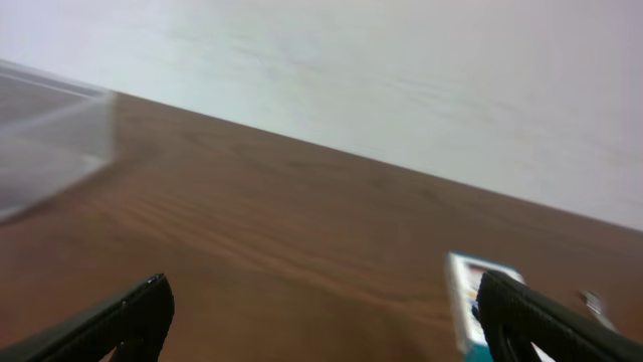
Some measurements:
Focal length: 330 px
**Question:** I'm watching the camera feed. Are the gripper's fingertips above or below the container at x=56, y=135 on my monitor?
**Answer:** In the picture, the gripper's fingertips are below the container at x=56, y=135.

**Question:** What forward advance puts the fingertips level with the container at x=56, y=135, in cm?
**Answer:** Close to 25.3 centimetres.

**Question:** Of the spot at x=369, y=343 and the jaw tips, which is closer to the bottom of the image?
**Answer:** The spot at x=369, y=343 is closer to the bottom edge than the jaw tips.

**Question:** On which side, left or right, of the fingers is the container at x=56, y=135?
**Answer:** My answer: left.

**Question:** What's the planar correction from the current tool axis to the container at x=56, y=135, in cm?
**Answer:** Move 27.6 centimetres to the left and 2.7 centimetres down.

